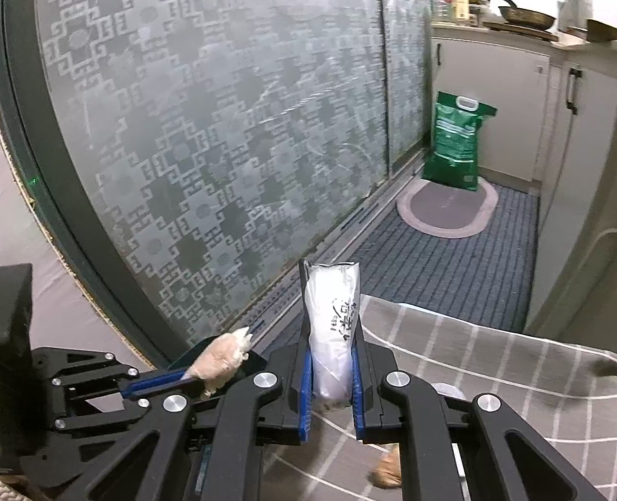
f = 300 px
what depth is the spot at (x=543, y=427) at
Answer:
The camera sees the spot at (x=543, y=427) at a depth of 0.14 metres.
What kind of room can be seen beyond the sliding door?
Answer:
A kitchen
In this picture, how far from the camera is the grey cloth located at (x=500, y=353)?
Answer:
From where the picture was taken, the grey cloth located at (x=500, y=353) is about 0.19 metres away.
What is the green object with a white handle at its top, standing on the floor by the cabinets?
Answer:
A bag
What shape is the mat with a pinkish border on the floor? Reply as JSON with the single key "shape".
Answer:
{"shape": "oval"}
